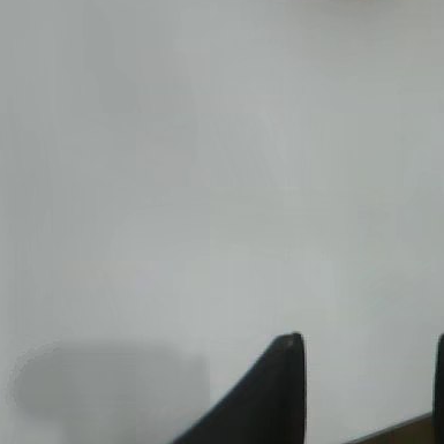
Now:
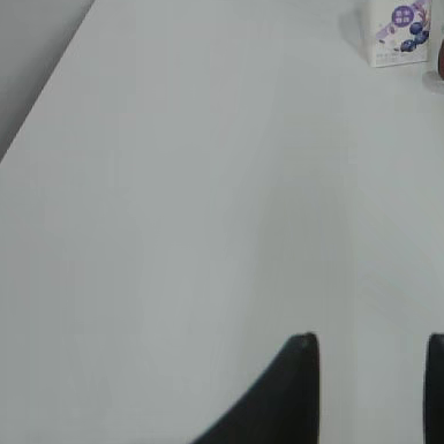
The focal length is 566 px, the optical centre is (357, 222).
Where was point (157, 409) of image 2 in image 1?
[23, 388]
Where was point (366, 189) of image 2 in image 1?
[194, 95]
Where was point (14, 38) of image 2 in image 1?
out of view
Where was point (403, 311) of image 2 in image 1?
[262, 221]
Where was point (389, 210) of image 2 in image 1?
[225, 114]
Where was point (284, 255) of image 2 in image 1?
[120, 189]
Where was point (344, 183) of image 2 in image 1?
[168, 93]
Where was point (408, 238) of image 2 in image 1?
[252, 141]
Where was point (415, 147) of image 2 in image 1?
[238, 34]
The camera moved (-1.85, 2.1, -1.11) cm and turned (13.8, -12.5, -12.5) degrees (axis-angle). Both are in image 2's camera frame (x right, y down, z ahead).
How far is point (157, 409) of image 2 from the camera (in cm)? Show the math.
Same point in image 1: (23, 388)
Lens distortion: small
Corrected for the turn = (23, 388) rotated by (-13.8, 12.5, 12.5) degrees = (111, 457)
Disparity in y = 457 - 409 = 48 px
Pixels from centre = 457 - 222 = 235 px
Depth = (focal length * move down - pixels from centre * move ahead) / disparity = (566 * 2.1 - 235 * (-1.11)) / 48 = (1188.6 - (-260.85)) / 48 = 1449.45 / 48 = 30.2 cm
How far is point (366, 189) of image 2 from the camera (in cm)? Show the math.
Same point in image 1: (194, 95)
Lens distortion: small
Corrected for the turn = (194, 95) rotated by (-13.8, 12.5, 12.5) degrees = (339, 218)
Disparity in y = 218 - 189 = 29 px
Pixels from centre = 218 - 222 = -4 px
Depth = (focal length * move down - pixels from centre * move ahead) / disparity = (566 * 2.1 - (-4) * (-1.11)) / 29 = (1188.6 - 4.44) / 29 = 1184.16 / 29 = 40.8 cm
